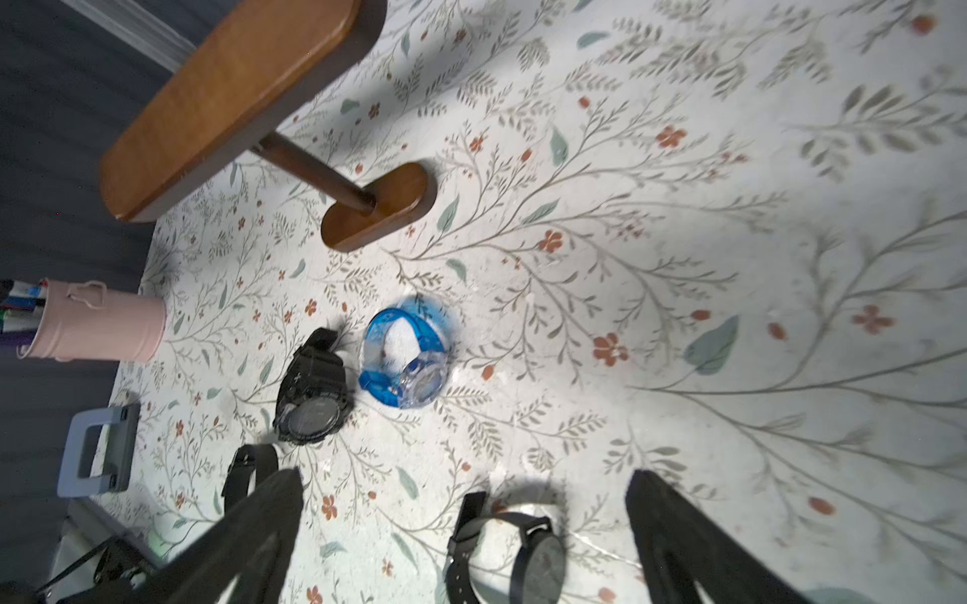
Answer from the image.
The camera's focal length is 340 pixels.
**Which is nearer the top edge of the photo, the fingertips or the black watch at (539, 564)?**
the fingertips

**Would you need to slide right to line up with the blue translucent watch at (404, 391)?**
nope

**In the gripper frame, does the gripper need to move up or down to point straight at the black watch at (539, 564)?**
down

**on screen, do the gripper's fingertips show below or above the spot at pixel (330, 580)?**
above

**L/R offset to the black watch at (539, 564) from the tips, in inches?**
right by 1.4 inches

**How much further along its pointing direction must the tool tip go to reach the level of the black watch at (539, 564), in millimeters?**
34 millimeters

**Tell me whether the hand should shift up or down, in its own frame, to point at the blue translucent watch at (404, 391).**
down

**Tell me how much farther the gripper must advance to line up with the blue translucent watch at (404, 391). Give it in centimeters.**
11.1 centimeters

